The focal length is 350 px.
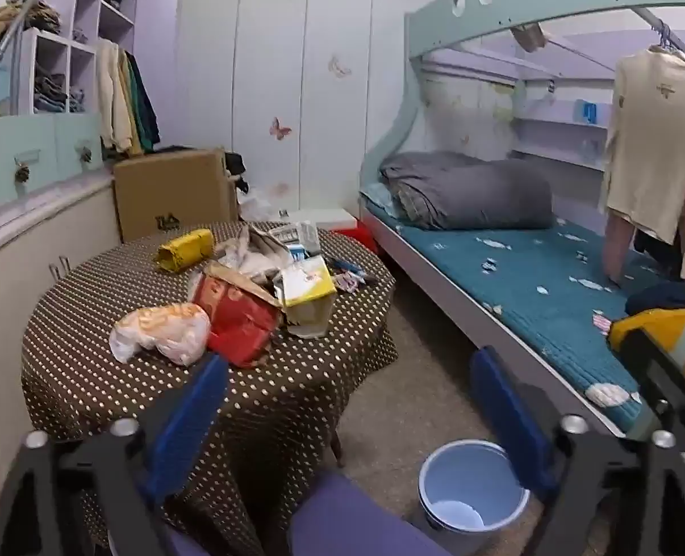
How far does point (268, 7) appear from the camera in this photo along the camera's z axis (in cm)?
152.4

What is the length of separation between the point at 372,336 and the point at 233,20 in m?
2.00

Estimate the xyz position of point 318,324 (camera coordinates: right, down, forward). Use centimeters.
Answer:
(-2.4, 4.9, 36.2)

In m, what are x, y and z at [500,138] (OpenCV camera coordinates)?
(1.130, -0.990, 2.186)

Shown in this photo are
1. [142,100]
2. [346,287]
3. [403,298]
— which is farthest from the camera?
[403,298]

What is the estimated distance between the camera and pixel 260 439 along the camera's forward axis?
318mm

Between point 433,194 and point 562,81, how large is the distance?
129.7 cm

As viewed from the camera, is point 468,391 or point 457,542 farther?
point 468,391

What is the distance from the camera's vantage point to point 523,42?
1.02 m

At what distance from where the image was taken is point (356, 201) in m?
2.16

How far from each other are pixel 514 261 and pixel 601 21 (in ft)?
5.24

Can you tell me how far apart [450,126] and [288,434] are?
2225 millimetres

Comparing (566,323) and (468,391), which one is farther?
(468,391)

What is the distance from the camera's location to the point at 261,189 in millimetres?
1974

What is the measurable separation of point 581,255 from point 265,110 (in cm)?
182.1

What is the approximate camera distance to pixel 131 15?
1251 mm

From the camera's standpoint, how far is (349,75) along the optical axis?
5.949 ft

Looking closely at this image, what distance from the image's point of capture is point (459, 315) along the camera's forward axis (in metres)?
1.14

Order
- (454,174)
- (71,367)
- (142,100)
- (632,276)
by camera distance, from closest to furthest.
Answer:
(71,367), (632,276), (142,100), (454,174)

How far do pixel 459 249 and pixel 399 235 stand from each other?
12.96 inches

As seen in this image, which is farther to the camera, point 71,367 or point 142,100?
point 142,100

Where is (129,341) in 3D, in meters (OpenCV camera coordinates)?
(-0.219, 0.068, 0.310)

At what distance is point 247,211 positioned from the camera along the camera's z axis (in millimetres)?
1796
